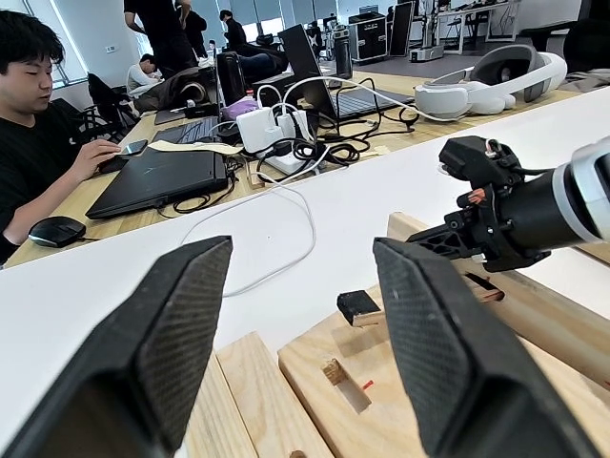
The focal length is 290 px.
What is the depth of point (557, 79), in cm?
57.7
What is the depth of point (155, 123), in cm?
124.3
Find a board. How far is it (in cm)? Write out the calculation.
Location: (282, 431)
Edge pixels: (244, 423), (292, 393)
Apparent size = √((292 − 244)² + (423 − 393)²) = 57 px
Physical size ≈ 3.4 cm
Depth = focal length × physical size / apparent size = 290 × 3.4 / 57 = 17.3 cm
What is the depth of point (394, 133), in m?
0.631
